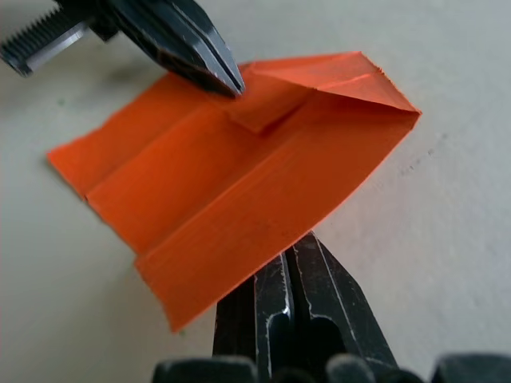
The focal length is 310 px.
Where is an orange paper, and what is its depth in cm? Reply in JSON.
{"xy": [180, 143], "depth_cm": 14.0}
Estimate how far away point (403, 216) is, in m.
0.106
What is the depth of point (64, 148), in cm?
14.9
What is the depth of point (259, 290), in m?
0.064
